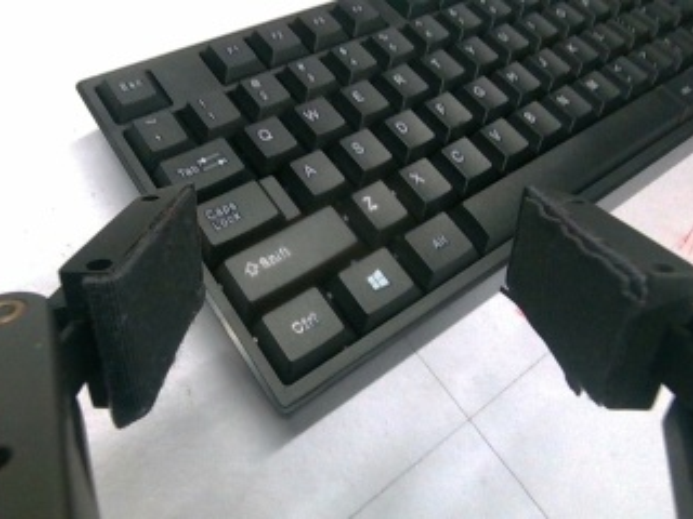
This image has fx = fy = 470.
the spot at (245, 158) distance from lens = 6 inches
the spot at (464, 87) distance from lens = 7 inches
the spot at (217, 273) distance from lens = 5 inches
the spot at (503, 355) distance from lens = 6 inches
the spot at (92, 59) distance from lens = 7 inches
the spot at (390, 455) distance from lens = 5 inches
